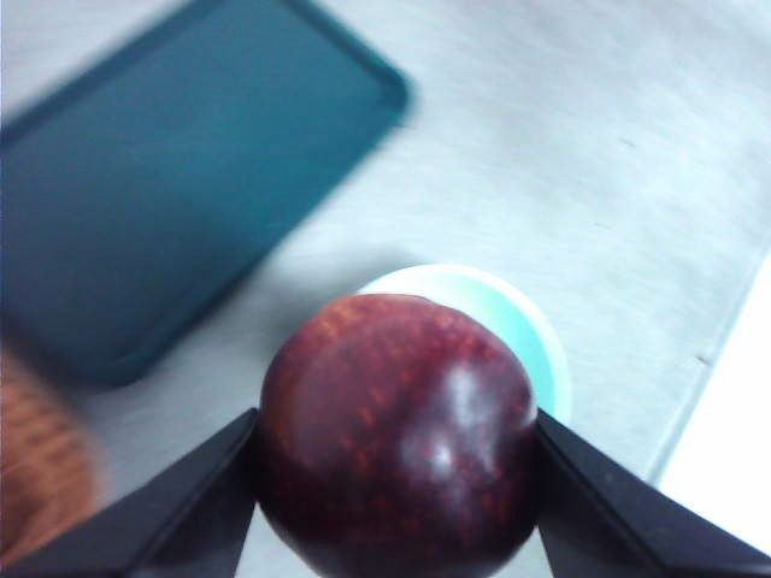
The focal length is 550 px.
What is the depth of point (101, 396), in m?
0.28
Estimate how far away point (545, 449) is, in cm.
10.3
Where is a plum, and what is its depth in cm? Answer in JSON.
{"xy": [398, 440], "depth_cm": 9.0}
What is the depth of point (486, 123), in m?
0.38
